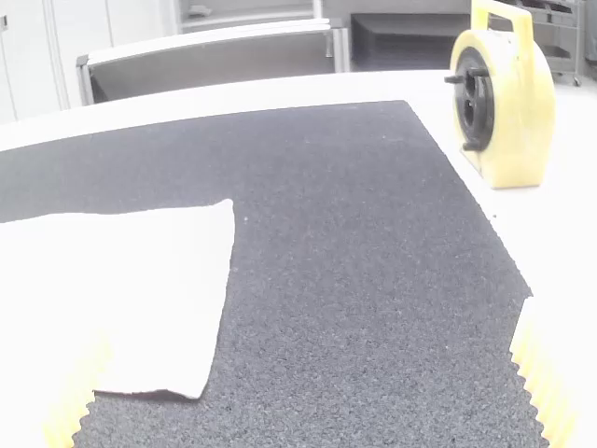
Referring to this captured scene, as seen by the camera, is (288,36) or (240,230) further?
(288,36)

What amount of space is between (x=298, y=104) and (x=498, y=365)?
65.8 cm

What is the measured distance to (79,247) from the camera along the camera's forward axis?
52.3 cm

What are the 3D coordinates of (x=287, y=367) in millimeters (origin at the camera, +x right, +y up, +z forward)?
(-12, -94, 355)

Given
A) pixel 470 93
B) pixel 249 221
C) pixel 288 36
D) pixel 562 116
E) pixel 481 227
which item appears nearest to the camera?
pixel 481 227

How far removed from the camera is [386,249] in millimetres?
467

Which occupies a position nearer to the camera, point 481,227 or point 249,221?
point 481,227

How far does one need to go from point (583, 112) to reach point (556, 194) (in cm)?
36.0

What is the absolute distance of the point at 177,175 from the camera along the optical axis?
660 mm

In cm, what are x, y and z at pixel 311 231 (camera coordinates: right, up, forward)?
(0.6, 0.3, 50.9)

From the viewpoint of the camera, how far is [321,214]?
53.3cm

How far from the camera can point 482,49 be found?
20.65 inches

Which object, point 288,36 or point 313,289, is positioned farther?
point 288,36

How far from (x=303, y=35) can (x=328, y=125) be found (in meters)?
0.739

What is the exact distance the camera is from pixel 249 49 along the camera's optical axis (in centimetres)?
137.7

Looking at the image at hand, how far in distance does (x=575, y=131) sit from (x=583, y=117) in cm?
8.7

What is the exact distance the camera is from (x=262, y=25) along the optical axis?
139.8 cm

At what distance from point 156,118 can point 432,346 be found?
29.49 inches

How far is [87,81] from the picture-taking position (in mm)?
1364

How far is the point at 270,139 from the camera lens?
2.387 ft

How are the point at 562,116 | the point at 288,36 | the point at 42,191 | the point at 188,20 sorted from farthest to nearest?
the point at 188,20 > the point at 288,36 > the point at 562,116 > the point at 42,191

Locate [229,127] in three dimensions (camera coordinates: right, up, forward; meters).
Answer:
(-0.118, 0.168, 0.796)

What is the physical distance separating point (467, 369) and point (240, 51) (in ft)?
4.088
